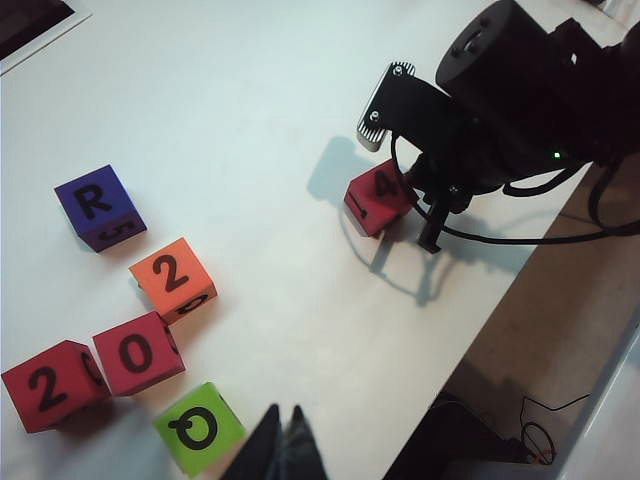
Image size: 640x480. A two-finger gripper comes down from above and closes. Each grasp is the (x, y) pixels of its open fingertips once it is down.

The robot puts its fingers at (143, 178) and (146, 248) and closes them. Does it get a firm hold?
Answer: No

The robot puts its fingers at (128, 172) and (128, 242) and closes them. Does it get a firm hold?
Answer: Yes

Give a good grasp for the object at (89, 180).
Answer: [[65, 230], [142, 195]]

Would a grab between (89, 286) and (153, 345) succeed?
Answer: No

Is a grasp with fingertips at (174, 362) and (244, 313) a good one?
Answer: No

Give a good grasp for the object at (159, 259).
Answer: [[124, 309], [197, 330]]

